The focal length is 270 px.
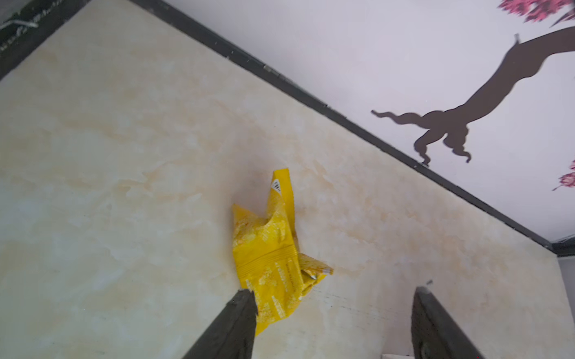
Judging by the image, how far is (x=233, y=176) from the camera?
1.184ft

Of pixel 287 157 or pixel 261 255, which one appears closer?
pixel 261 255

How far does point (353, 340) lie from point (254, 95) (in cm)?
34.0

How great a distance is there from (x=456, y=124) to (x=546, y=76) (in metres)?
0.148

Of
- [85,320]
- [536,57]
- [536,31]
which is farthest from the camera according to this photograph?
[536,57]

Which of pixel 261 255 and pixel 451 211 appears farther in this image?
pixel 451 211

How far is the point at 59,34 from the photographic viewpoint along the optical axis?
12.91 inches

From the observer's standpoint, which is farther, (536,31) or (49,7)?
(49,7)

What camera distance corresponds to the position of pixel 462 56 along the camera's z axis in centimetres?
35.0

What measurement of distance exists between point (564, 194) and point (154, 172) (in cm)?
82.2

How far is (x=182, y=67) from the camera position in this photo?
37.5 centimetres

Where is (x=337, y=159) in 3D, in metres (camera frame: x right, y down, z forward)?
(0.085, -0.032, 0.441)

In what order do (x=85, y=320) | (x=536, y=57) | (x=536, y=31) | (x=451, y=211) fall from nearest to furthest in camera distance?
(x=85, y=320)
(x=536, y=31)
(x=536, y=57)
(x=451, y=211)

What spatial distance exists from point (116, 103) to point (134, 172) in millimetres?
78

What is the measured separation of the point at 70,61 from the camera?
1.063 feet

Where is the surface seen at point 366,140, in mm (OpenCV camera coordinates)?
(155, -71, 506)

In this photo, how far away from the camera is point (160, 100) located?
0.351 metres

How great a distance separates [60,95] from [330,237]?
0.340m

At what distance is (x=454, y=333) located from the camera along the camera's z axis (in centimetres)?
7.0

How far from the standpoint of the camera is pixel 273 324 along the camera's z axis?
13.01 inches

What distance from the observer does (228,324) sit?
8.2 cm

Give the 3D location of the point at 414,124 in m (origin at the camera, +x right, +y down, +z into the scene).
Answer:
(0.244, -0.099, 0.485)

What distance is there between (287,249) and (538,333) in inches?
25.03
